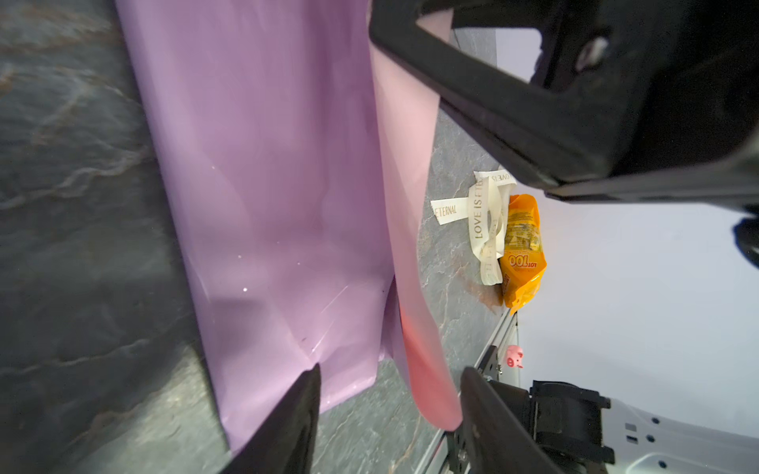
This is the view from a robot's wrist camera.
**Question:** After the gripper moves 4 inches in its pointing direction, are the fingertips short of the point level with the cream lettered ribbon at pixel (484, 221)? Yes or no?
**Answer:** Yes.

**Question:** are the fingers sitting to the left of the yellow snack bag at pixel (522, 250)? Yes or no?
**Answer:** Yes.

**Question:** Which sideways direction, as seen in the image, moves the gripper away from the cream lettered ribbon at pixel (484, 221)?
**Answer:** left

